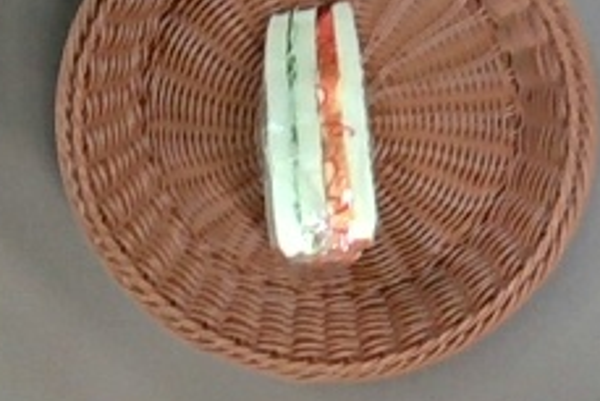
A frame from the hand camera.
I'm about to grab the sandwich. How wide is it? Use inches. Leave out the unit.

2.1

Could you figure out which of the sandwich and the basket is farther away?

basket

